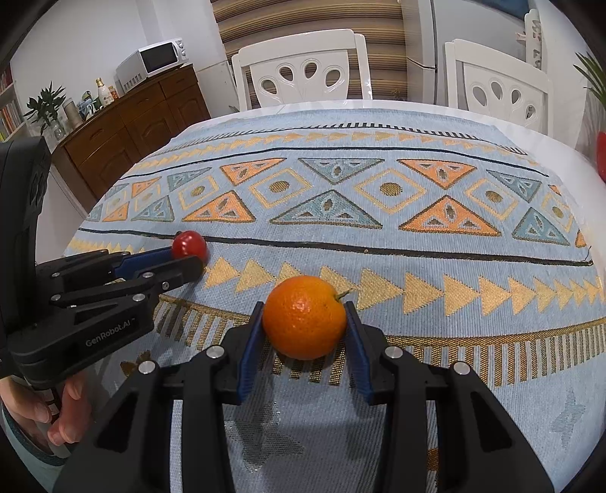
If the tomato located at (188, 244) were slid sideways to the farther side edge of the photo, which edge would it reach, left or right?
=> Right
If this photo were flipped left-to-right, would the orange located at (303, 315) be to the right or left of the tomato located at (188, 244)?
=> Left
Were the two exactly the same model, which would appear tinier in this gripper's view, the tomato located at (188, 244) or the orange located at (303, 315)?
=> The tomato
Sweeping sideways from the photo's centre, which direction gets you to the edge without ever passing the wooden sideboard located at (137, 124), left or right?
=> Right
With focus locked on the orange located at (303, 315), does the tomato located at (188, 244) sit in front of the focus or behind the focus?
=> Behind the focus
